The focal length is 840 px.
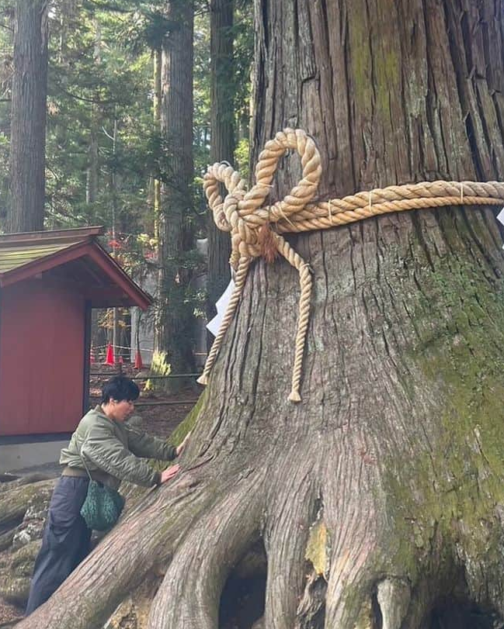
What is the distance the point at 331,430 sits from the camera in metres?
3.78

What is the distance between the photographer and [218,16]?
13070 mm

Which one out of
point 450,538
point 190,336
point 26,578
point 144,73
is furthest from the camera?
point 144,73

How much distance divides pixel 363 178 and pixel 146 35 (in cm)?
1056

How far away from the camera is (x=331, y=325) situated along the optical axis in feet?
13.3

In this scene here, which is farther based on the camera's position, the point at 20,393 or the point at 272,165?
the point at 20,393

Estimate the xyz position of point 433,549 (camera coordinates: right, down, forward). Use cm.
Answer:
(72, 93, 331)

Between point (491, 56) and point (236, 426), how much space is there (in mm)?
2514

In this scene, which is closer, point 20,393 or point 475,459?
point 475,459

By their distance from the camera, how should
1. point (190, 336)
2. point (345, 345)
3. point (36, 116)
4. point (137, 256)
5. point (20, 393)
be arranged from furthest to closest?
1. point (137, 256)
2. point (190, 336)
3. point (36, 116)
4. point (20, 393)
5. point (345, 345)

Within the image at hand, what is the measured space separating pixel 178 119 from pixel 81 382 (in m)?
6.76

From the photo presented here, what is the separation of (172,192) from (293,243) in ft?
35.7

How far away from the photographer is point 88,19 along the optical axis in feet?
75.4

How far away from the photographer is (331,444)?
372 cm

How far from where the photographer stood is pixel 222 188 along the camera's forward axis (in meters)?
4.85

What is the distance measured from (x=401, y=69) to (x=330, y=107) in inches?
16.7

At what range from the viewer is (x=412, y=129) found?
4.32 m

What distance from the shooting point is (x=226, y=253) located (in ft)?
43.1

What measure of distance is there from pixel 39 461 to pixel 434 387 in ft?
23.0

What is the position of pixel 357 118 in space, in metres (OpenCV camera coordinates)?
(0.55, -1.02, 4.34)

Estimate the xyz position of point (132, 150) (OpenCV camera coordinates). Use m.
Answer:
(-2.15, -2.96, 15.38)

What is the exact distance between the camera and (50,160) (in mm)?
20289

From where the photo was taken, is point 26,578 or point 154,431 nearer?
point 26,578
